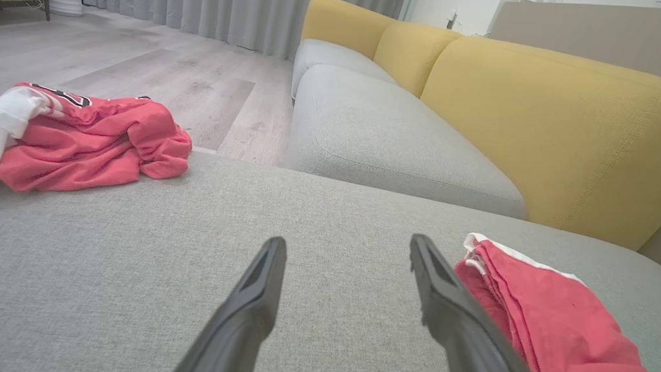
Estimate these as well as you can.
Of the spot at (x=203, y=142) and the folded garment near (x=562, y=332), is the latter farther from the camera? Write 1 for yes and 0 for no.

0

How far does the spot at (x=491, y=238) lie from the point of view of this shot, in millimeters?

397 millimeters

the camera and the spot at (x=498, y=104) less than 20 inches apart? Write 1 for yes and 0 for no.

0

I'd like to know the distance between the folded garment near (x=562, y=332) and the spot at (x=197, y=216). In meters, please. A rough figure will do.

0.31 meters

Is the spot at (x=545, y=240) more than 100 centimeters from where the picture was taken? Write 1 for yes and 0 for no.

0

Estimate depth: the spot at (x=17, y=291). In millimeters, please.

189 millimeters

